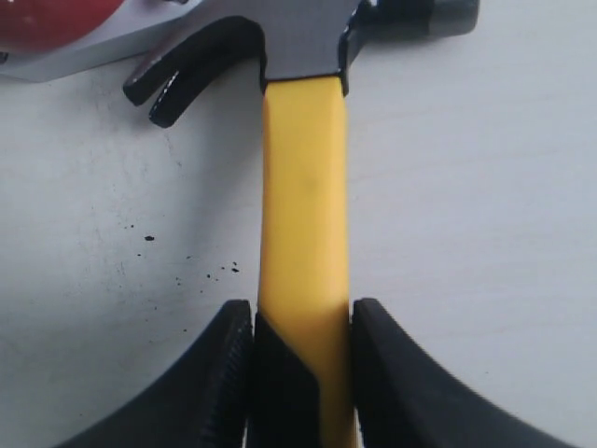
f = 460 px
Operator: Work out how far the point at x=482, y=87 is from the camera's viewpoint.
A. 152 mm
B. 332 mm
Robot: A
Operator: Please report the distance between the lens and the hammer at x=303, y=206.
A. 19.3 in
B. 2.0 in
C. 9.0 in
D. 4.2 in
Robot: D
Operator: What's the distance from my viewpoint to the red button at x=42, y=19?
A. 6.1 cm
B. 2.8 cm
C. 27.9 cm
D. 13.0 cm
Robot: D
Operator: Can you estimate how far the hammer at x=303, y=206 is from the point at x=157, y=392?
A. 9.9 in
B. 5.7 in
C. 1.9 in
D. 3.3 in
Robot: C
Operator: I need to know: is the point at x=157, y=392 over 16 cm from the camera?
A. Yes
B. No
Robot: B
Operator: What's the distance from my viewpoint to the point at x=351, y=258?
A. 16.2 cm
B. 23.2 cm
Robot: A
